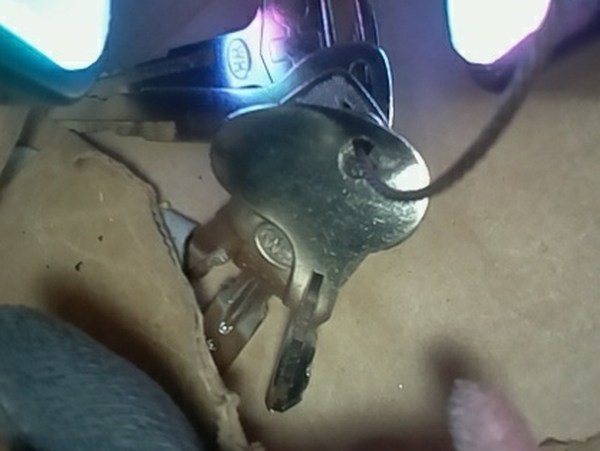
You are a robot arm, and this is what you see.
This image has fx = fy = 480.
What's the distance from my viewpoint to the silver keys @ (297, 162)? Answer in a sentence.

The distance from the camera to the silver keys @ (297, 162) is 7.3 cm.

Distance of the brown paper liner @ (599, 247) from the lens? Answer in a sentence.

The brown paper liner @ (599, 247) appears at a camera distance of 6.6 cm.

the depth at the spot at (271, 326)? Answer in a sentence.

The distance from the camera to the spot at (271, 326) is 8.1 cm.

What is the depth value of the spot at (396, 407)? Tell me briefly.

The depth at the spot at (396, 407) is 7.6 cm.

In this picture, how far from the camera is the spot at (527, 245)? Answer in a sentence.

From the viewpoint of this photo, the spot at (527, 245) is 6.9 cm away.

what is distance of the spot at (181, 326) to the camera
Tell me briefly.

The spot at (181, 326) is at a depth of 8.2 cm.

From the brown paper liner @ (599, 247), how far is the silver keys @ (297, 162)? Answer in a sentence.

The straight-line distance between the brown paper liner @ (599, 247) and the silver keys @ (297, 162) is 4.5 cm.

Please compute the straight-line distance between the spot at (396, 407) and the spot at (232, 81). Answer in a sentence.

From the spot at (396, 407) to the spot at (232, 81) it is 5.9 cm.

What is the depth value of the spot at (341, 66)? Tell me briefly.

The depth of the spot at (341, 66) is 7.3 cm.

